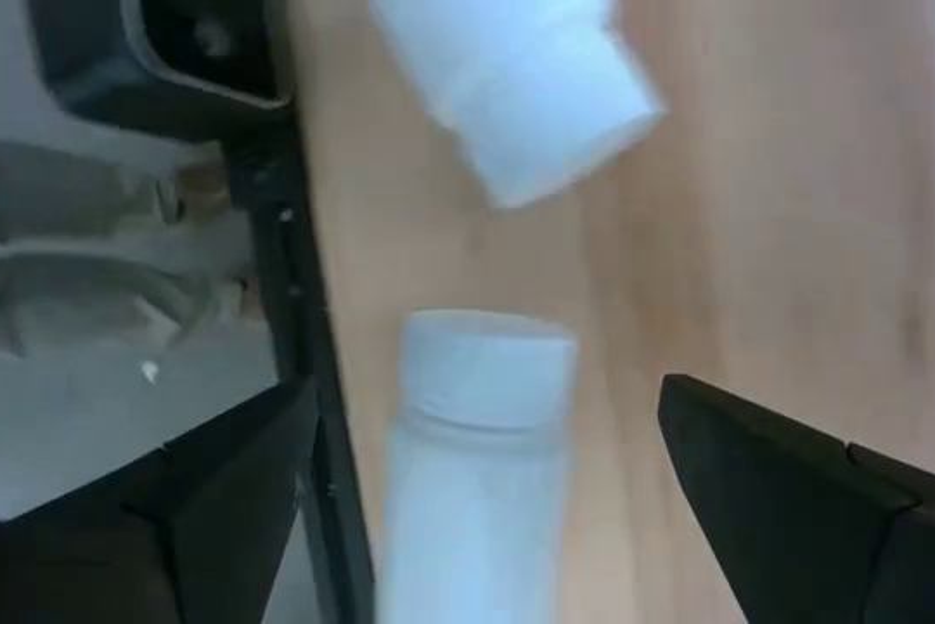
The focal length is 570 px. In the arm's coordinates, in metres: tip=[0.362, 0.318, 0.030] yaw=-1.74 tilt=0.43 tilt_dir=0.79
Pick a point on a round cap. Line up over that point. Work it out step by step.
Round cap: at (489, 361)
Going straight down, the gripper lands at: (516, 392)
Error right in the image: about -0.005 m
Error up in the image: about 0.007 m
Image right, in the arm's axes = (cos(yaw), sin(yaw)) = (cos(-1.74), sin(-1.74)) = (-0.168, -0.986)
Image up, in the arm's axes = (-sin(yaw), cos(yaw)) = (0.986, -0.168)
Move = error right * image right + error up * image up = -0.005 * (-0.168, -0.986) + 0.007 * (0.986, -0.168) = (0.008, 0.004) m
New position = tip + move = (0.362, 0.318) + (0.008, 0.004) = (0.370, 0.322) m
Length of the move = sqrt(0.008^2 + 0.004^2) = 0.009 m
Lined up already (within 0.02 m)? 0.009 < 0.02, so yes
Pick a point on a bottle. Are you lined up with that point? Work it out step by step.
Bottle: at (480, 448)
Going straight down, the gripper lands at: (516, 392)
Error right in the image: about -0.008 m
Error up in the image: about -0.013 m
Image right, in the arm's axes = (cos(yaw), sin(yaw)) = (cos(-1.74), sin(-1.74)) = (-0.168, -0.986)
Image up, in the arm's axes = (-sin(yaw), cos(yaw)) = (0.986, -0.168)
Move = error right * image right + error up * image up = -0.008 * (-0.168, -0.986) + (-0.013) * (0.986, -0.168) = (-0.011, 0.010) m
New position = tip + move = (0.362, 0.318) + (-0.011, 0.010) = (0.351, 0.328) m
Length of the move = sqrt((-0.011)^2 + 0.010^2) = 0.015 m
Lined up (within 0.02 m)? 0.015 < 0.02, so yes
